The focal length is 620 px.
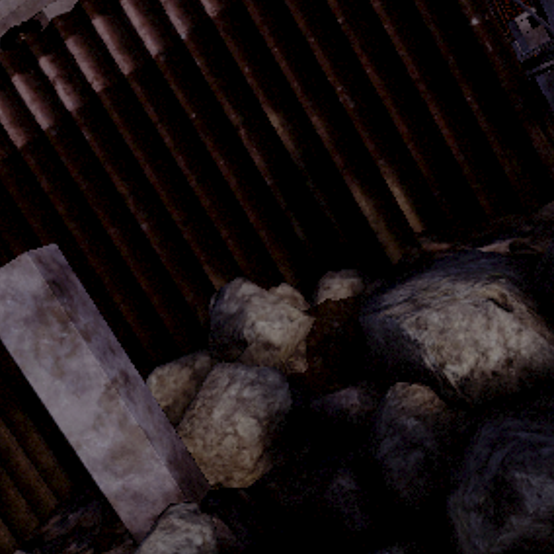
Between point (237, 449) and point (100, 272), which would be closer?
point (237, 449)

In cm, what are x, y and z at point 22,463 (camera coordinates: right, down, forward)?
(-310, 227, 735)

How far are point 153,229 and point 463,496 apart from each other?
21.5 feet

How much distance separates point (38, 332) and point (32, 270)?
516mm

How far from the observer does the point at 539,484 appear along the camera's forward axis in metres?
3.64

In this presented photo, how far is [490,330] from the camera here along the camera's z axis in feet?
17.9

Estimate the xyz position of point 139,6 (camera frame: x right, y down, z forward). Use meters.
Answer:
(-2.02, -3.90, 9.07)

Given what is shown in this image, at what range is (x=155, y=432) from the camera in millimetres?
5305

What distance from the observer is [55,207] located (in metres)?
9.53

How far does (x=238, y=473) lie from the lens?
5843 mm

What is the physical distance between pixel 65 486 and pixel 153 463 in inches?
137

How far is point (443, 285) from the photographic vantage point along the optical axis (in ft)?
21.4

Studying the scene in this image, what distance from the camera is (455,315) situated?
5.58 m

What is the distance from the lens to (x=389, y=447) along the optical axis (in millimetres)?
5277

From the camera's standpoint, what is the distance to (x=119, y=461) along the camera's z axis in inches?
203

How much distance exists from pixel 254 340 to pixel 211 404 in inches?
58.1

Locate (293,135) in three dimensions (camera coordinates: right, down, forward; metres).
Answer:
(0.22, -2.06, 9.27)

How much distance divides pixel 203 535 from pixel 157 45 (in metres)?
7.02

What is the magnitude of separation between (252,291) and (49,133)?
166 inches
